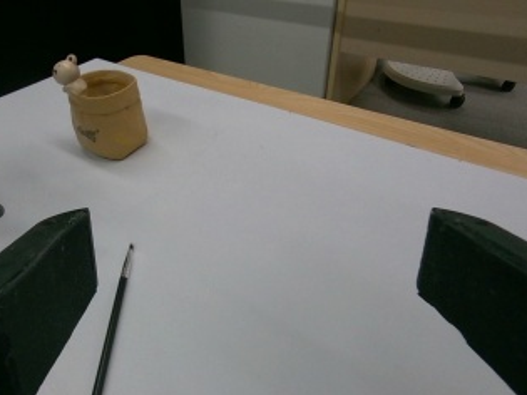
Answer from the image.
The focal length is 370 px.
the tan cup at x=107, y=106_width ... 0.08m
